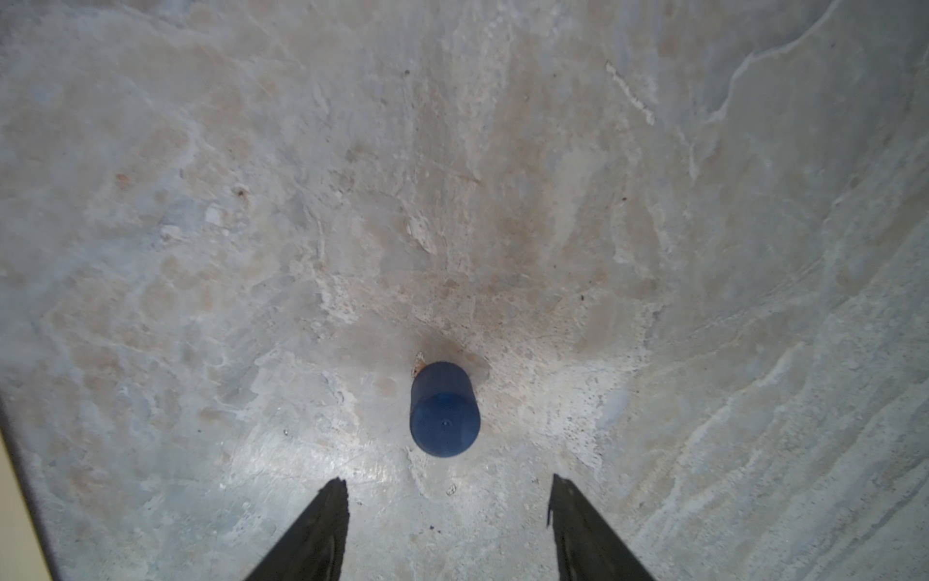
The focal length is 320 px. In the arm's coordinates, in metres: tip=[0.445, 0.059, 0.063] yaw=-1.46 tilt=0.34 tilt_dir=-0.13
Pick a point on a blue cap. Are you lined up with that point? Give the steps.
Blue cap: pixel (445, 409)
Spot straight below the gripper: (438, 458)
Offset right in the picture ≈ 0.003 m
Offset up in the picture ≈ 0.017 m
Picture right, in the arm's axes = (cos(yaw), sin(yaw)) = (cos(-1.46), sin(-1.46)) = (0.111, -0.994)
Picture up, in the arm's axes = (-sin(yaw), cos(yaw)) = (0.994, 0.111)
Move = offset right × picture right + offset up × picture up = 0.003 × (0.111, -0.994) + 0.017 × (0.994, 0.111) = (0.017, -0.001) m
Goal = tip + move = (0.445, 0.059) + (0.017, -0.001) = (0.462, 0.058) m
Distance to move = √(0.017² + (-0.001)²) = 0.017 m
Lined up (within 0.02 m)? 0.017 < 0.02, so yes
